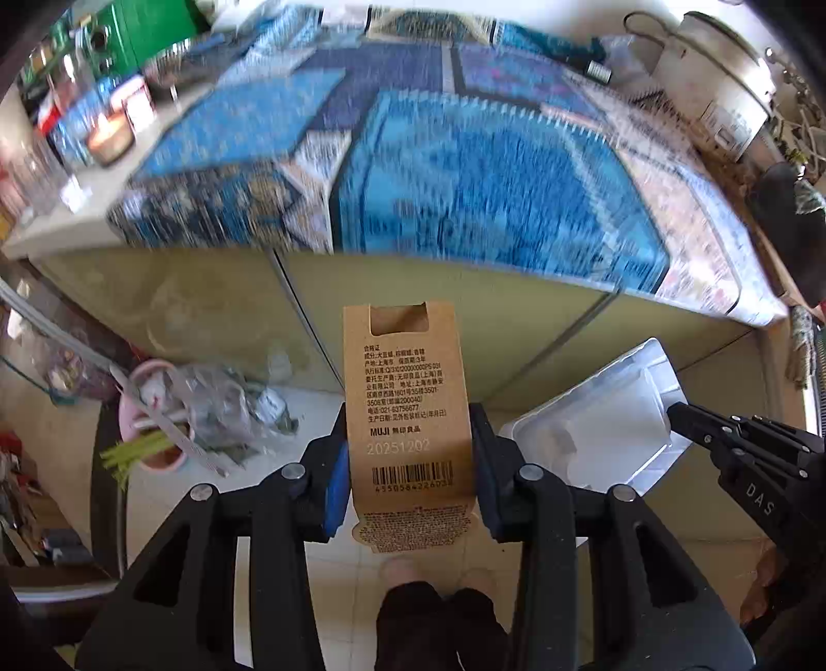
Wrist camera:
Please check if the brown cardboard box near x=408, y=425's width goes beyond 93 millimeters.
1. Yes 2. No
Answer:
2
